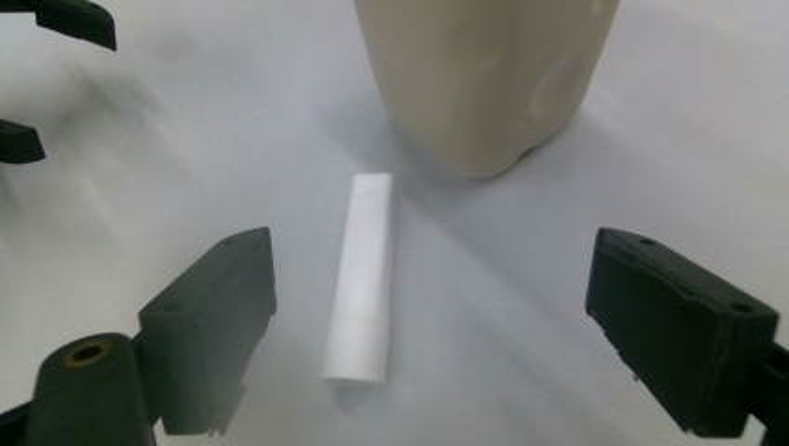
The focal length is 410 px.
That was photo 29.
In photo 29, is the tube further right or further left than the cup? left
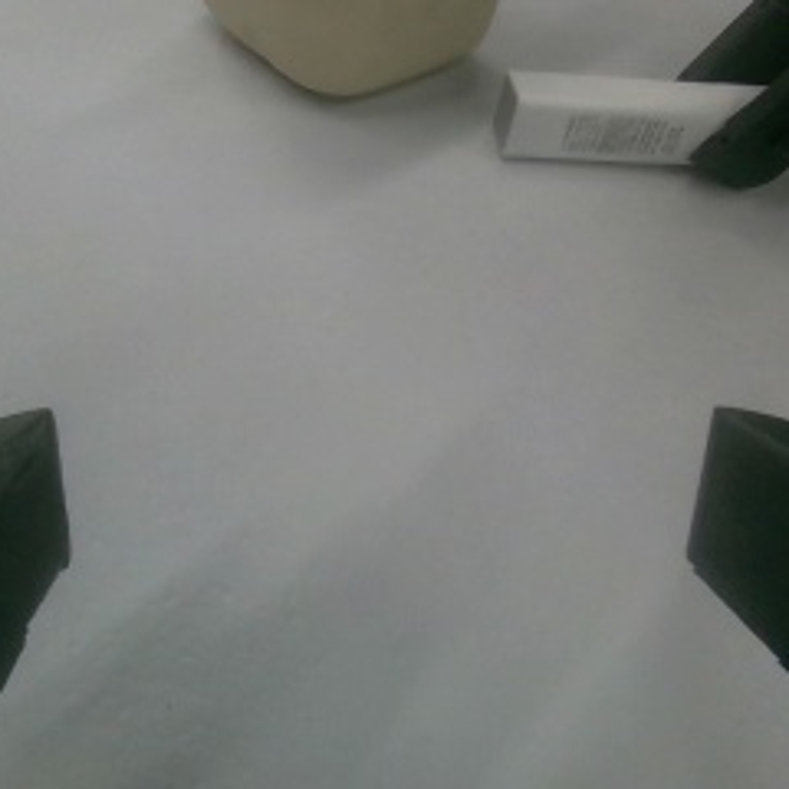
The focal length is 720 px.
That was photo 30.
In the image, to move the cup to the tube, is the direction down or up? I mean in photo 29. down
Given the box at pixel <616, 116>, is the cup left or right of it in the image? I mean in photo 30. left
